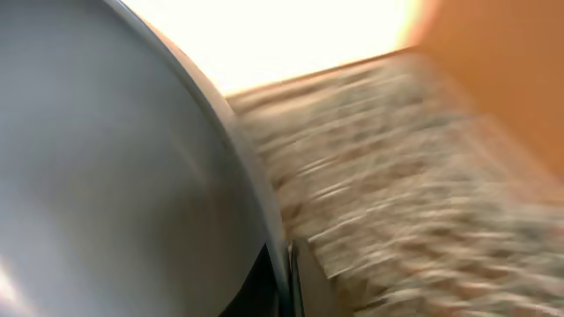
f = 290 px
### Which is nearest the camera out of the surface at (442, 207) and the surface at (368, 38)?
surface at (442, 207)

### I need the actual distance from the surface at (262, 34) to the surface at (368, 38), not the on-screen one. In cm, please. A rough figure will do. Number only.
28

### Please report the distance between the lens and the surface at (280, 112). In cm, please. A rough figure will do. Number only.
49

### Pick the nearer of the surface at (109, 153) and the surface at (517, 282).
surface at (109, 153)

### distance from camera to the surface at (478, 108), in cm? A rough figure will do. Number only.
54

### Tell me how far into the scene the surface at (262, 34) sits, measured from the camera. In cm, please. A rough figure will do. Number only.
50

